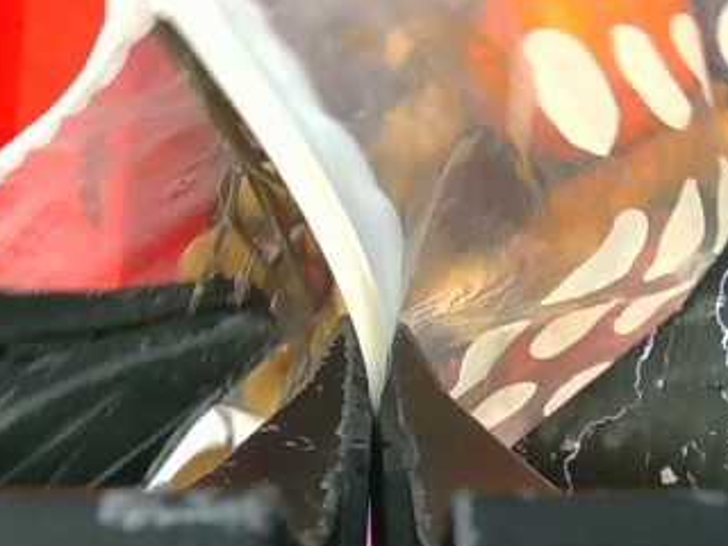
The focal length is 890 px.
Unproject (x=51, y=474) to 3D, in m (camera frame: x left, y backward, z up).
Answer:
(0.060, -0.174, -0.038)

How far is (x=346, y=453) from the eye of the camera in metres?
0.099

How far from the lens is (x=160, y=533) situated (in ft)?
0.129

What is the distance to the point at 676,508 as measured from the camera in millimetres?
34

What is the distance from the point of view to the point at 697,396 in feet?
1.092

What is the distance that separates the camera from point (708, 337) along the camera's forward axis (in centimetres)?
33.0

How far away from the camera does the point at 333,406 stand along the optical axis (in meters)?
0.109

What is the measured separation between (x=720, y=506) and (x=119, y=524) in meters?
0.024

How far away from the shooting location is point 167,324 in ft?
0.624

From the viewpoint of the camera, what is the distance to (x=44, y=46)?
0.533 metres

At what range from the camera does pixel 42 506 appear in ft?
0.114

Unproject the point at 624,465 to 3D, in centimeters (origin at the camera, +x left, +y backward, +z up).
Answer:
(-10.2, -35.0, -7.5)

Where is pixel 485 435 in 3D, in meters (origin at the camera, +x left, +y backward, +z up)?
(-0.013, -0.098, -0.018)
